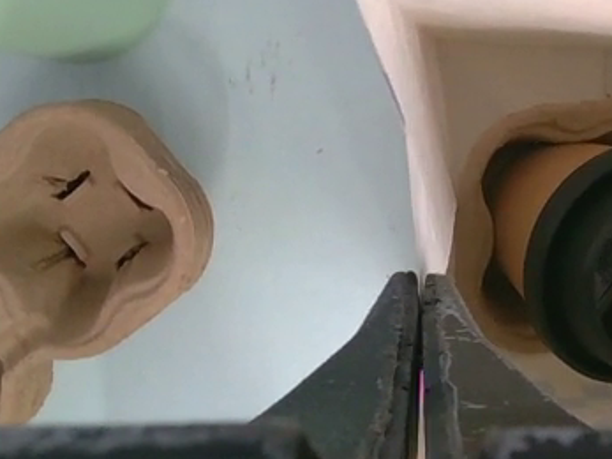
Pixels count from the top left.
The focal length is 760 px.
Tell me how far into the scene the desk at 279,59 sits, measured from the camera.
Answer:
Approximately 0.400 m.
Is it the spot at pixel 157,309 or the spot at pixel 510,265 that's closer to the camera?
Answer:
The spot at pixel 510,265.
Need to know if the spot at pixel 492,228 is further from the camera than the spot at pixel 385,196.
Answer:
Nope.
camera to the spot at pixel 55,325 distance pls
Answer:
Approximately 0.379 m.
Is it more than 0.048 m from the camera to the spot at pixel 420,343?
Answer:
Yep.
At what distance from the camera does the spot at pixel 129,235 appear?
Answer:
Approximately 0.399 m.
